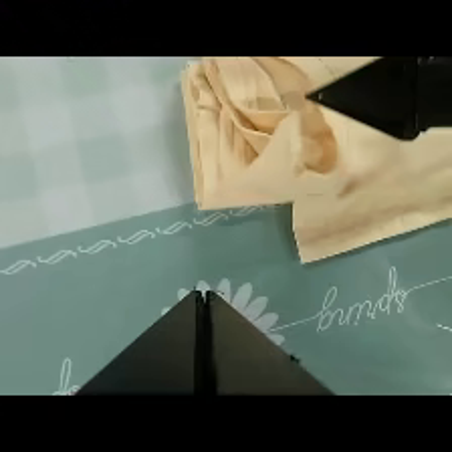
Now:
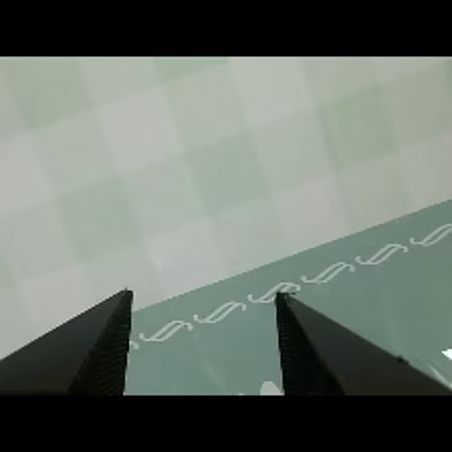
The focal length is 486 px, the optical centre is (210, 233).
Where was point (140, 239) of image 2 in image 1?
[125, 173]
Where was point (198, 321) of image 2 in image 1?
[158, 233]
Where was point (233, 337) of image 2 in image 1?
[181, 247]
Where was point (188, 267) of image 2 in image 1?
[155, 195]
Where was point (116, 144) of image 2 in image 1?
[117, 112]
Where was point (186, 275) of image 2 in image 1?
[153, 200]
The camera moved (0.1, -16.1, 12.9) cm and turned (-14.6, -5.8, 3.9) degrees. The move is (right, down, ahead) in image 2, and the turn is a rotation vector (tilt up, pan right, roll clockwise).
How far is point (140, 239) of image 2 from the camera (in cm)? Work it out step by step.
Same point in image 1: (125, 173)
Lens distortion: small
Corrected for the turn = (125, 173) rotated by (14.6, 5.8, -3.9) degrees = (163, 47)
Parallax in y = 47 - 239 = -192 px
Pixels from centre = 47 - 233 = -186 px
Depth = (focal length * move down - pixels from centre * move ahead) / parallax = (486 * (-16.1) - (-186) * 12.9) / (-192) = (-7824.6 - (-2399.4)) / (-192) = -5425.2 / (-192) = 28.3 cm
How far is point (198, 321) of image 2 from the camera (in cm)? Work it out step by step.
Same point in image 1: (158, 233)
Lens distortion: small
Corrected for the turn = (158, 233) rotated by (14.6, 5.8, -3.9) degrees = (203, 109)
Parallax in y = 109 - 321 = -212 px
Pixels from centre = 109 - 233 = -124 px
Depth = (focal length * move down - pixels from centre * move ahead) / parallax = (486 * (-16.1) - (-124) * 12.9) / (-212) = (-7824.6 - (-1599.6)) / (-212) = -6225 / (-212) = 29.4 cm
